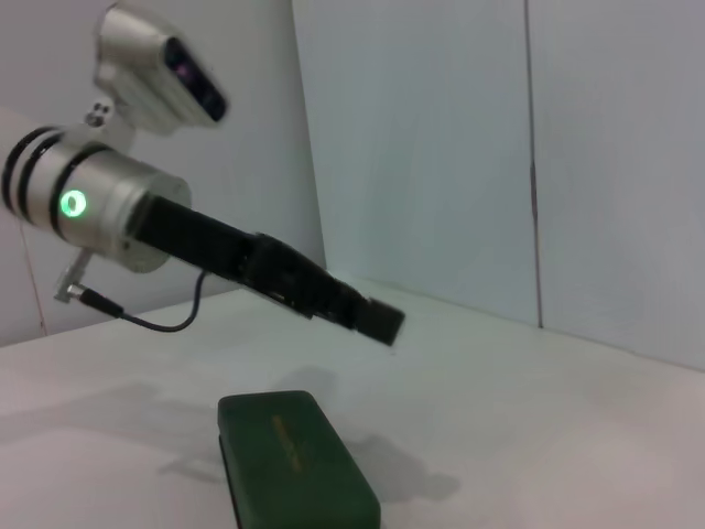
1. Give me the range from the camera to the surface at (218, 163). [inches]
approx. 33.8 in
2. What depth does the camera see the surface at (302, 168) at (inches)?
approx. 36.7 in
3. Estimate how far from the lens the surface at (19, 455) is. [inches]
approx. 19.5 in
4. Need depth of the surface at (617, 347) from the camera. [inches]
approx. 22.2 in
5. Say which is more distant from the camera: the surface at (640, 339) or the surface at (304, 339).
the surface at (304, 339)
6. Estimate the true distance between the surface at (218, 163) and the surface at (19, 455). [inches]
approx. 18.1 in
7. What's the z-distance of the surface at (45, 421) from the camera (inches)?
approx. 21.5 in
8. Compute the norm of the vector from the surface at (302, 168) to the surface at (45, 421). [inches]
approx. 19.7 in
